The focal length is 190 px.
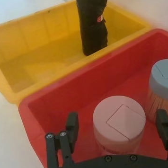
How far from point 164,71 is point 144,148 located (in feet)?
0.330

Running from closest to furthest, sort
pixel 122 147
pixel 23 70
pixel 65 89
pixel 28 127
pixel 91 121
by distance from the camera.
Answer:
pixel 122 147 → pixel 28 127 → pixel 65 89 → pixel 91 121 → pixel 23 70

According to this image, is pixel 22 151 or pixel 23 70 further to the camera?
pixel 23 70

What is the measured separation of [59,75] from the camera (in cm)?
23.5

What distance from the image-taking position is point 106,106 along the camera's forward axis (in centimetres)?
18.1

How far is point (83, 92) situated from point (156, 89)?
0.098 metres

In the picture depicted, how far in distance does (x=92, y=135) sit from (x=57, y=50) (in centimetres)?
19.6

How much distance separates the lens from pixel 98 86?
0.269 meters

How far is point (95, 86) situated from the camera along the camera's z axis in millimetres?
266

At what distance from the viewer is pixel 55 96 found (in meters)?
0.230

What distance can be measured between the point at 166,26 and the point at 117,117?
0.681 feet

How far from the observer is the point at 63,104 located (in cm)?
24.6

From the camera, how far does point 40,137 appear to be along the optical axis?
7.26 inches

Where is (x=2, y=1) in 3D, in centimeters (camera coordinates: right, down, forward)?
(-23.3, -23.8, 55.8)

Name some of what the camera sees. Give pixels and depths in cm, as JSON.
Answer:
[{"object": "pink-lidded jar", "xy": [119, 123], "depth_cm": 16.8}]

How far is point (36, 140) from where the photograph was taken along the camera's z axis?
0.183 m

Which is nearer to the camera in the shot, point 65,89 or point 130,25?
point 65,89

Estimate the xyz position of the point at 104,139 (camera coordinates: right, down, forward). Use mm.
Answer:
(19, 49, 165)
